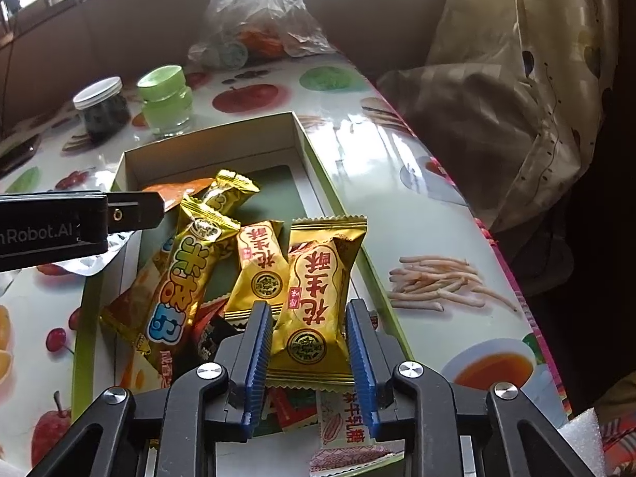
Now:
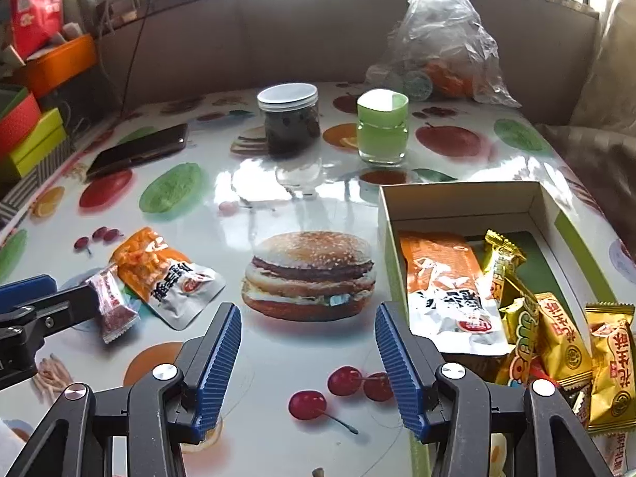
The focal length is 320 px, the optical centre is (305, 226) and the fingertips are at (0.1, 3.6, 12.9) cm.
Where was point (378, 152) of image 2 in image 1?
[162, 123]
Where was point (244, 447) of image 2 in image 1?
[22, 377]
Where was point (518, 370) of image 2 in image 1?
[167, 293]
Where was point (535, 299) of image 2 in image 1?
[237, 227]
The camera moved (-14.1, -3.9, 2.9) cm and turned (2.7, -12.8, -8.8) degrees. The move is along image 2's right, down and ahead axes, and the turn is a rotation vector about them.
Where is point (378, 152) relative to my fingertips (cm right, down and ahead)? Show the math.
Same point in image 1: (162, 123)
Lens distortion: too large to triangulate
Depth ≈ 31.0 cm
Right of the camera ≈ 7.4 cm
Down from the camera ≈ -7.6 cm
Offset = (right, down, depth) - fingertips = (7.4, -7.6, 31.0) - (0.1, 3.6, 12.9) = (7.3, -11.2, 18.1) cm
Between the fingers? no
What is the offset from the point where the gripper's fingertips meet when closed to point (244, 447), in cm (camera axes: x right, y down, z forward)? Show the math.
Same point in image 1: (22, 377)
Lens distortion: too large to triangulate
Depth ≈ 14.2 cm
Right of the camera ≈ -3.3 cm
Down from the camera ≈ 12.0 cm
Offset = (right, down, depth) - fingertips = (-3.3, 12.0, 14.2) - (0.1, 3.6, 12.9) = (-3.4, 8.4, 1.3) cm
Between the fingers? no
